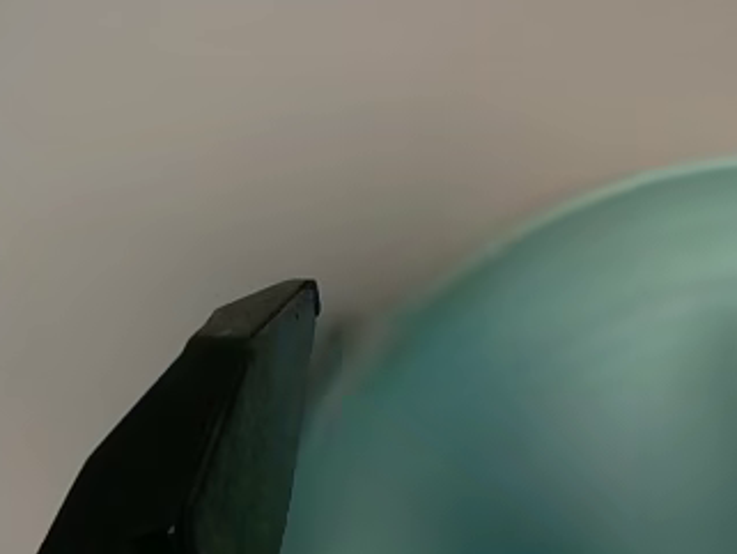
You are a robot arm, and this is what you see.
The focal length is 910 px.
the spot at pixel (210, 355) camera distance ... 10 cm
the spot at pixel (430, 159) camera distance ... 16 cm
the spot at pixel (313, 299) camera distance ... 13 cm
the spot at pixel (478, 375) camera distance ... 15 cm
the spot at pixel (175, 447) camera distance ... 9 cm
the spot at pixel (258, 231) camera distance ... 16 cm
